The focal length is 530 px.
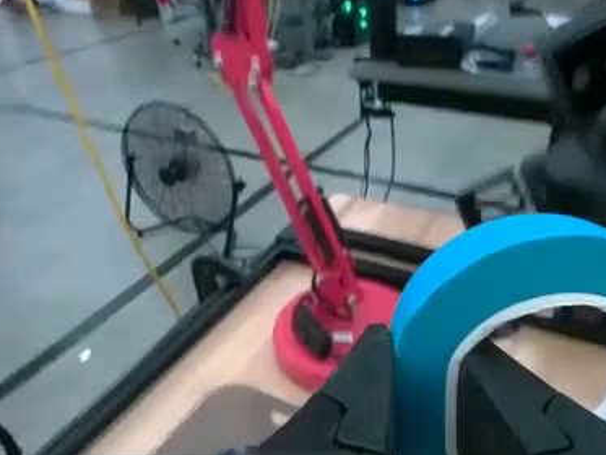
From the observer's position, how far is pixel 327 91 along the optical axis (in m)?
4.067

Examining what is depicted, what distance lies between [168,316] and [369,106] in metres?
1.309

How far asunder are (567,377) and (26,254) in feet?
8.154

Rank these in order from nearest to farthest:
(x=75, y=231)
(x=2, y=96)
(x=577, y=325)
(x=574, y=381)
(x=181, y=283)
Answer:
1. (x=574, y=381)
2. (x=577, y=325)
3. (x=181, y=283)
4. (x=75, y=231)
5. (x=2, y=96)

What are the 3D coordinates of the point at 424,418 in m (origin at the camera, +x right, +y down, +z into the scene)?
(0.022, 0.034, 0.090)

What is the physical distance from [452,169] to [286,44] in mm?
2755

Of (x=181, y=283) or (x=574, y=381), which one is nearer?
(x=574, y=381)

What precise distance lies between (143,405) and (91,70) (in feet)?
16.382

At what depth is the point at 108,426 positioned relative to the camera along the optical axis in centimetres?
47.6

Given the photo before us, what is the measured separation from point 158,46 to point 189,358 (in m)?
5.376

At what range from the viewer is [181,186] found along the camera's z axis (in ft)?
7.528

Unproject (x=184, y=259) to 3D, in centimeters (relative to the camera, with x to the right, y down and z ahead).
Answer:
(-49.0, 13.7, 229.2)

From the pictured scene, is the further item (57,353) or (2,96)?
(2,96)

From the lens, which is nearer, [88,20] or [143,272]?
[143,272]

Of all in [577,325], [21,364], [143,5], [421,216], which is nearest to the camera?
[577,325]

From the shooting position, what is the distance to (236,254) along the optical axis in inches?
89.81

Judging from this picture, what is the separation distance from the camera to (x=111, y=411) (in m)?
0.480

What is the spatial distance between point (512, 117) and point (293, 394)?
1.838 feet

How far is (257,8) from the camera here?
419 mm

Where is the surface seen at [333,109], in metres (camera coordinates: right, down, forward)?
(0.226, -0.816, 3.704)

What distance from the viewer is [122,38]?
5.565 m

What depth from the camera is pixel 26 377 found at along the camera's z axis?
71.45 inches

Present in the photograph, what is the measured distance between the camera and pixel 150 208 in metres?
2.446
